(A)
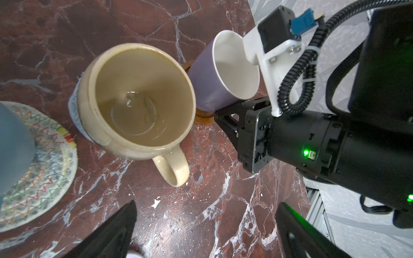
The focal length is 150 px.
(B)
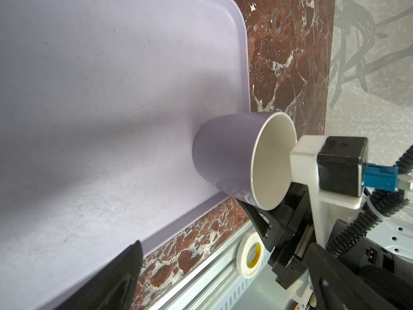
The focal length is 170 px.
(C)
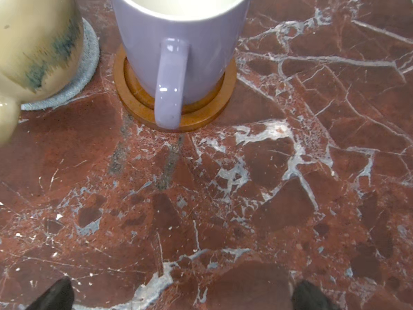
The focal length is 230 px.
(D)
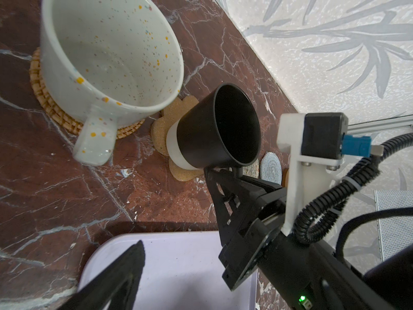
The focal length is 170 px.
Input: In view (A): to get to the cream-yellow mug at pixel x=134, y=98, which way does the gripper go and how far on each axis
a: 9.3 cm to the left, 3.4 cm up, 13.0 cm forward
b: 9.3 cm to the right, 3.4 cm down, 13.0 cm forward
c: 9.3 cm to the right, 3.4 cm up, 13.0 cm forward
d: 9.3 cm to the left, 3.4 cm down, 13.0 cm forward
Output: a
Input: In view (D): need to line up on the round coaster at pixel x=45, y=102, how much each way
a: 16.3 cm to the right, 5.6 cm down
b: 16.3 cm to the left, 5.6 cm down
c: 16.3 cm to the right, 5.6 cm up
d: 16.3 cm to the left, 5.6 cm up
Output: d
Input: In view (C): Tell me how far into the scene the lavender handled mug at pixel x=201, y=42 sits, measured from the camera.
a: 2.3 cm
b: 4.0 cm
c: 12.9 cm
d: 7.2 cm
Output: c
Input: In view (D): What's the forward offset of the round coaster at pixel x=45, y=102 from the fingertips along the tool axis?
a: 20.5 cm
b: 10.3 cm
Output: b
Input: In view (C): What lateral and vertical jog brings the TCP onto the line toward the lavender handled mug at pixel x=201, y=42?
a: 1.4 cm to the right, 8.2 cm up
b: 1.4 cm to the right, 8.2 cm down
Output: a
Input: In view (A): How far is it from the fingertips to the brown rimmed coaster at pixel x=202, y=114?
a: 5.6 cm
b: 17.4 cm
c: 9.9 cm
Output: b
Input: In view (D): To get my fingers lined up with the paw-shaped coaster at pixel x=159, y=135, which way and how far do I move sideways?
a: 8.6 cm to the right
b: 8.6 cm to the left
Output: b
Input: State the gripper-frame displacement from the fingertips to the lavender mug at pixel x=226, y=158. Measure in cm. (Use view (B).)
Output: 0.4 cm to the right, 1.1 cm up, 8.3 cm forward.
